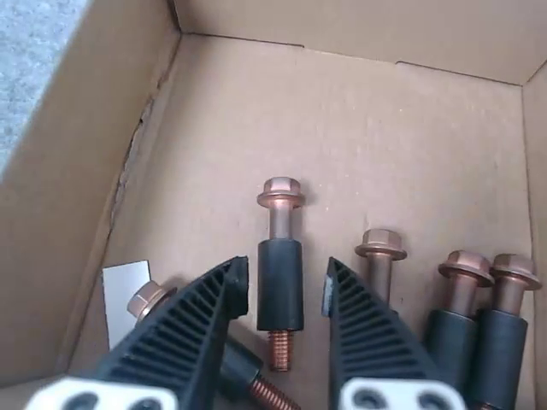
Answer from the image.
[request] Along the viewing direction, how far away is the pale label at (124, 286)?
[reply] 160 mm.
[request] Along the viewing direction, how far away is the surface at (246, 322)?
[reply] 159 mm.
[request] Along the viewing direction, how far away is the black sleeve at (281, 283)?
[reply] 150 mm.
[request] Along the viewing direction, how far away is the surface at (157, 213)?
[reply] 173 mm.
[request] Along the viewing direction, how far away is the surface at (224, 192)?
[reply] 178 mm.
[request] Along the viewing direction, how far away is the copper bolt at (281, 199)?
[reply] 167 mm.
